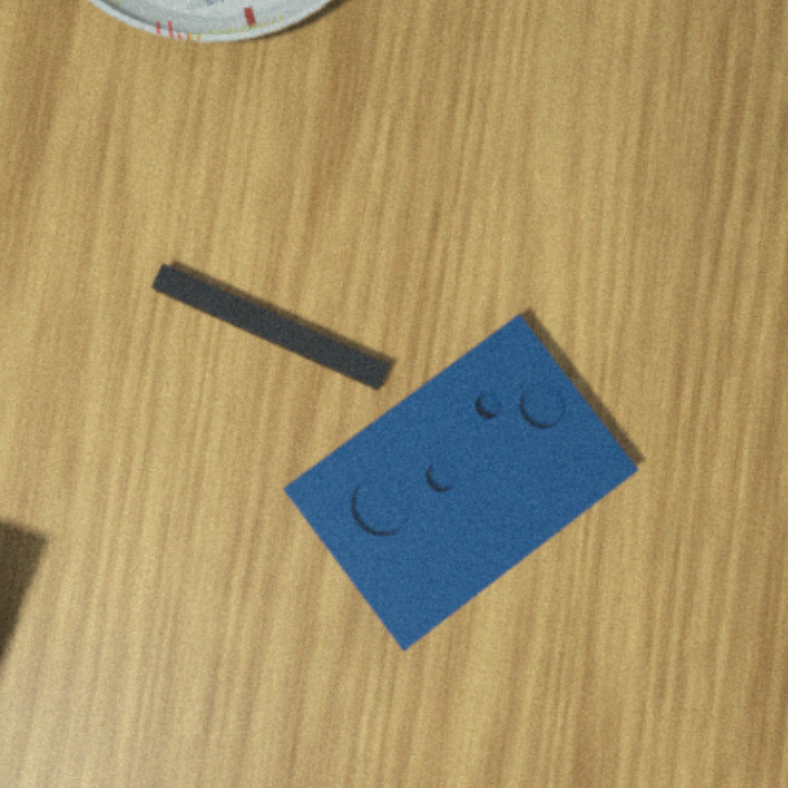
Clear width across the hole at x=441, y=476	0.02 metres
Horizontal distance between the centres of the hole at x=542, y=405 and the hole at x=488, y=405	0.03 metres
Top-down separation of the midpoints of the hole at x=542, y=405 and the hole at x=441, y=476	0.07 metres
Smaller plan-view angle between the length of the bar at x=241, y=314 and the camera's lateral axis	24°
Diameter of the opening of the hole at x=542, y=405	0.03 metres
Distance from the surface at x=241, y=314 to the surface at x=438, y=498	0.15 metres
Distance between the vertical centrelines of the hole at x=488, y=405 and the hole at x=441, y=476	0.05 metres
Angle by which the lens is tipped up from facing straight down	9°
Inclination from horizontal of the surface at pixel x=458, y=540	0°
